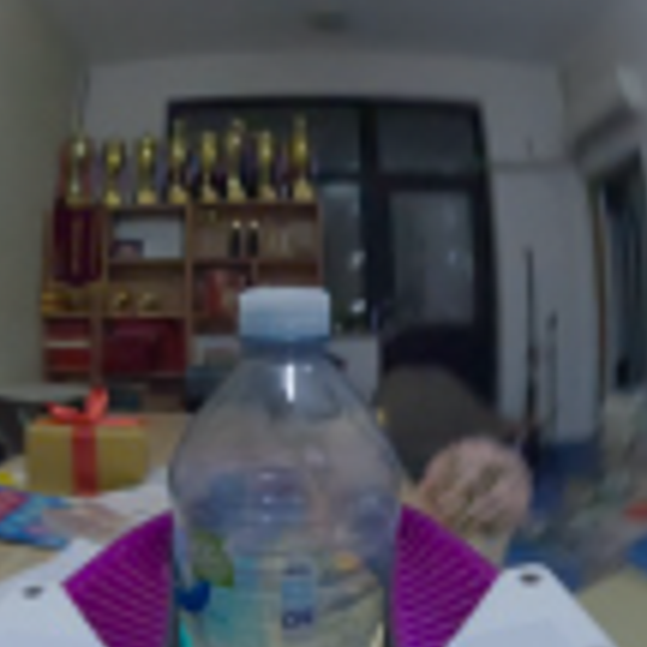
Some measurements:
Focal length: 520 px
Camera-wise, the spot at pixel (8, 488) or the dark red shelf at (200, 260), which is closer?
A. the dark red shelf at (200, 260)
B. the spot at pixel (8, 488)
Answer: B. the spot at pixel (8, 488)
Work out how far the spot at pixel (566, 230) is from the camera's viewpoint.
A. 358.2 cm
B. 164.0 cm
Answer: A. 358.2 cm
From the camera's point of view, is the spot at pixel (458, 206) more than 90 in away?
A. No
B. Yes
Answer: B. Yes
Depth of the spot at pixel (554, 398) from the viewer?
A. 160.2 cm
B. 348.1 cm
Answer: B. 348.1 cm
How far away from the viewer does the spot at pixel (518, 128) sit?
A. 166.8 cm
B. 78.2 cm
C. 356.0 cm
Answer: C. 356.0 cm
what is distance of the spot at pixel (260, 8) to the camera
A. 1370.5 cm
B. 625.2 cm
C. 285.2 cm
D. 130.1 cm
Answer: C. 285.2 cm
